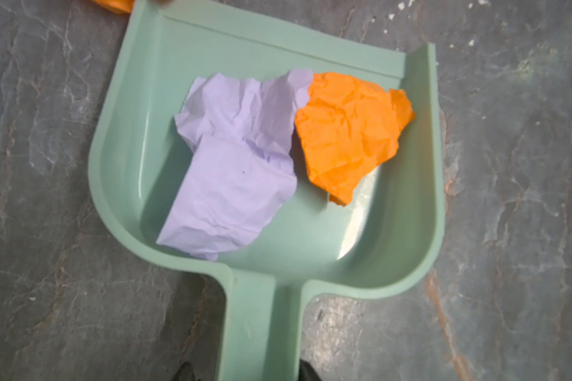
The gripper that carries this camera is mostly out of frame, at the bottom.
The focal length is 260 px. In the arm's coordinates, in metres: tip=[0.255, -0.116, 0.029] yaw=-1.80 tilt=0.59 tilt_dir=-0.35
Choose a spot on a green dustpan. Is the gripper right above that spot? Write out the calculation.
Green dustpan: at (363, 249)
Where the gripper would land: (244, 375)
Gap right in the image ≈ 0.060 m
Gap up in the image ≈ 0.043 m
Image right, in the arm's axes = (cos(yaw), sin(yaw)) = (cos(-1.80), sin(-1.80)) = (-0.227, -0.974)
Image up, in the arm's axes = (-sin(yaw), cos(yaw)) = (0.974, -0.227)
Move = gap right × image right + gap up × image up = 0.060 × (-0.227, -0.974) + 0.043 × (0.974, -0.227) = (0.028, -0.068) m
New position = tip + move = (0.255, -0.116) + (0.028, -0.068) = (0.283, -0.184) m
Length of the move = √(0.028² + (-0.068)²) = 0.074 m
Lined up (within 0.02 m)? 0.074 ≥ 0.02, so no
